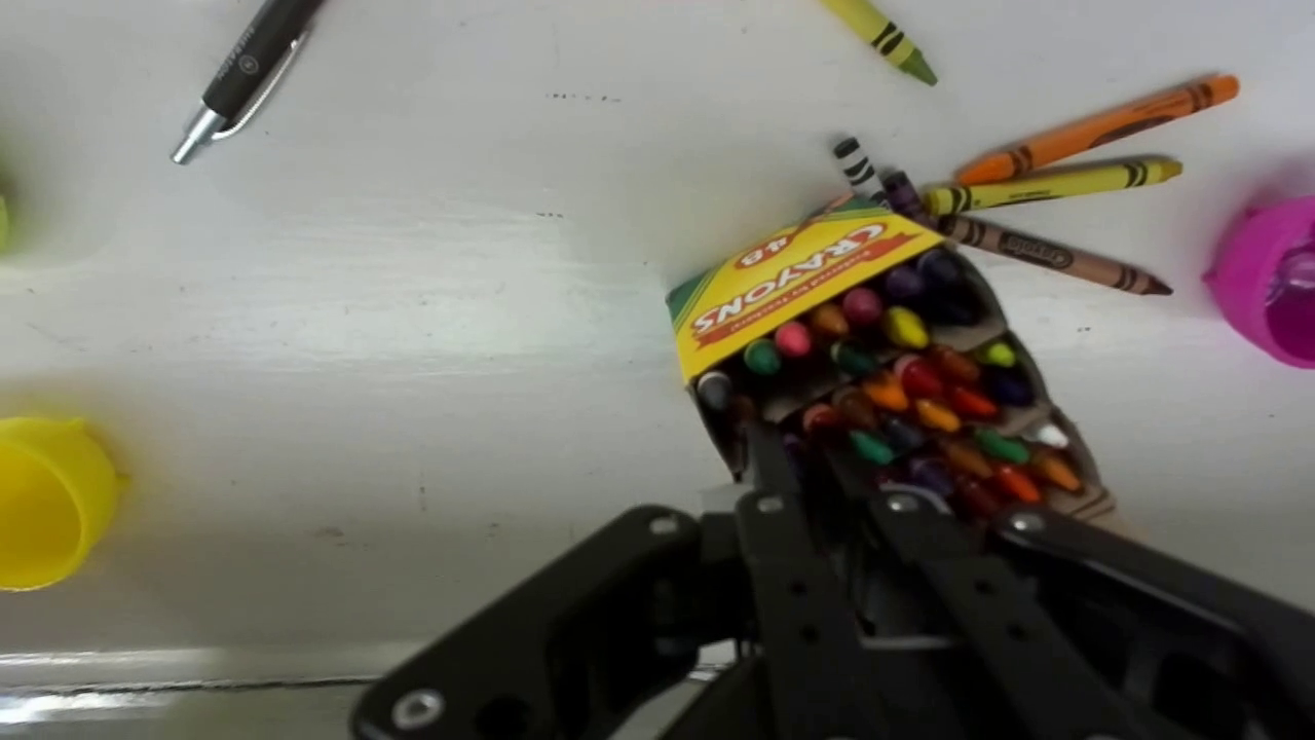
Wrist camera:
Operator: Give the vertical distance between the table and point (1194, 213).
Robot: 0.000 m
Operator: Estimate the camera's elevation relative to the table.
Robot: 0.260 m
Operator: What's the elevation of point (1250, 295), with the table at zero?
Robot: 0.029 m
